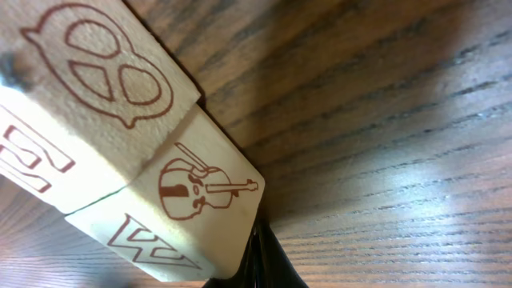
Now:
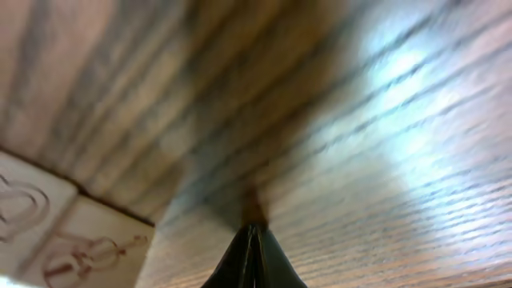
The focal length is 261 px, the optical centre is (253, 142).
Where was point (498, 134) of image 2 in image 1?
out of view
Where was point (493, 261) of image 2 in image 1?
out of view
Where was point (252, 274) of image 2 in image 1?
on the gripper
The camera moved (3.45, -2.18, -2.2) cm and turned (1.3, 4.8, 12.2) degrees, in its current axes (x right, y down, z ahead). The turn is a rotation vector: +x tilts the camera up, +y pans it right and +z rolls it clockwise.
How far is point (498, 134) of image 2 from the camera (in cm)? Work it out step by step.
In image 1: out of view, so can't triangulate
Depth ≈ 6.4 cm
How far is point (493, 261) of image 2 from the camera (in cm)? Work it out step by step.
In image 1: out of view, so can't triangulate
Depth ≈ 10.4 cm
